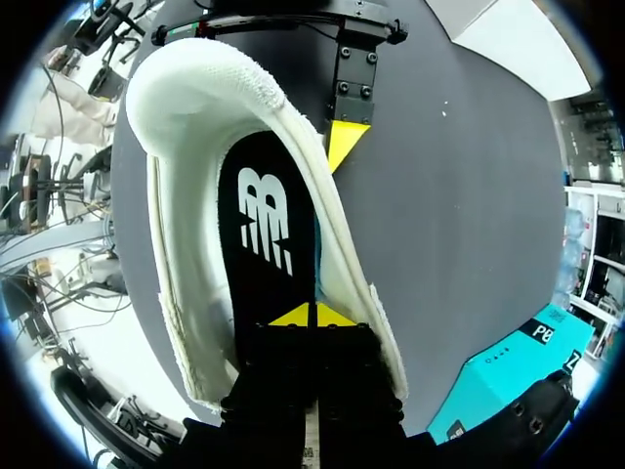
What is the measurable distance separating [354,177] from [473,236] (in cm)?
13.0

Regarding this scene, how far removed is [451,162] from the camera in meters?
0.145

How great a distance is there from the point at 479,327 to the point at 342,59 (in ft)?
0.970

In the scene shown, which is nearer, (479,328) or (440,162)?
(440,162)

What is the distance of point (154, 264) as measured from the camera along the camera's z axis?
0.153 m

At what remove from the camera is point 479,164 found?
0.476 ft

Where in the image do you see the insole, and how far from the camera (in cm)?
(265,225), 11.3 cm

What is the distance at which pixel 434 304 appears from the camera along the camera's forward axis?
6.40 inches

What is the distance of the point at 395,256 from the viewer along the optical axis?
15.5 centimetres

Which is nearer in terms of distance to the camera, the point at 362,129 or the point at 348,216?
the point at 362,129

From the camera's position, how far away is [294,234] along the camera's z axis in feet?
0.371

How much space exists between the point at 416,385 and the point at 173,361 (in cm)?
30.2

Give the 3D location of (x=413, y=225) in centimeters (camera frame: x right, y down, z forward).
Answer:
(7.9, -0.4, 15.2)

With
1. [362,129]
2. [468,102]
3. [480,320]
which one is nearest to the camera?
[362,129]

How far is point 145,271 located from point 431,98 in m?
0.320

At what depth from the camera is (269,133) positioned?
103mm

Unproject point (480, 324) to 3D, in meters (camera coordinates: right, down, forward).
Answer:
(0.203, 0.115, 0.171)

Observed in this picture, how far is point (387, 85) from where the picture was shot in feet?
0.444
